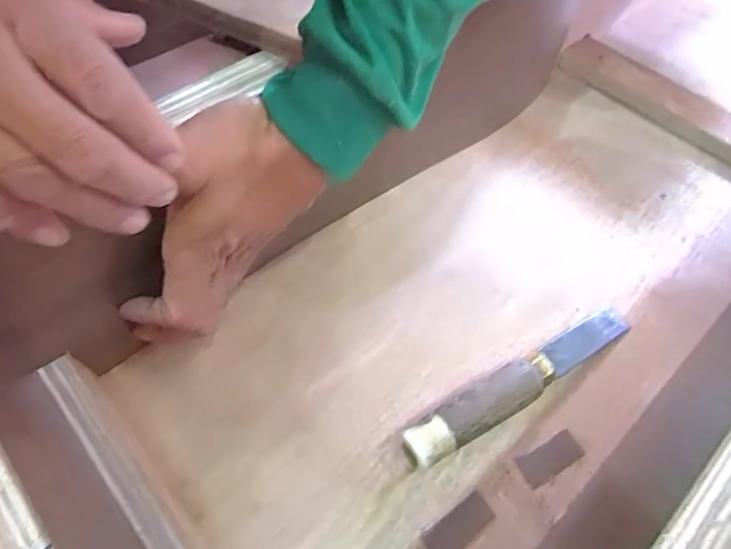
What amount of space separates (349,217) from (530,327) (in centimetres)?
17.2

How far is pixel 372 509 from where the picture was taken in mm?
302

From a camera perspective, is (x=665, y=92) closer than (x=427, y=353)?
No

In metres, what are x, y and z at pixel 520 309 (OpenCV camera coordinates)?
(0.121, 0.027, 0.382)

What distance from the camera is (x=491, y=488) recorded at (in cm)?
30.9

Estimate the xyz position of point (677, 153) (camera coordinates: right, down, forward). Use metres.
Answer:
(0.306, -0.119, 0.481)

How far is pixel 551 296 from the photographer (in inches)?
15.30

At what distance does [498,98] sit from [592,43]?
0.120 metres

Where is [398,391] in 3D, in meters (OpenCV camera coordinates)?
(0.023, 0.082, 0.346)

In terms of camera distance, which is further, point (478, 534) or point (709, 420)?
point (709, 420)

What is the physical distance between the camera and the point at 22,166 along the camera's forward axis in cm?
17.6

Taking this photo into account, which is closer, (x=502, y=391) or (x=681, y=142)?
(x=502, y=391)

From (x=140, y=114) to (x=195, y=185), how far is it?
6.1 centimetres

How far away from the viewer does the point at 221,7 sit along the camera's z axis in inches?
11.82

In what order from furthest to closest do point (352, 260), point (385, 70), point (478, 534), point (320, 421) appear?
point (352, 260) → point (320, 421) → point (478, 534) → point (385, 70)

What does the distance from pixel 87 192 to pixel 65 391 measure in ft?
0.497

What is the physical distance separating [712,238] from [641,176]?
83mm

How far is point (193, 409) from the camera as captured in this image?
1.073ft

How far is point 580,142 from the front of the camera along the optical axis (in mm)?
490

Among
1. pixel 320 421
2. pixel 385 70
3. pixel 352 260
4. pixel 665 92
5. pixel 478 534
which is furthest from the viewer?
pixel 665 92

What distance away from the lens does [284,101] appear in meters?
0.266

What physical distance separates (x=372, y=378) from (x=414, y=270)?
10.0cm

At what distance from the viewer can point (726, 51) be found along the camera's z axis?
1.923ft
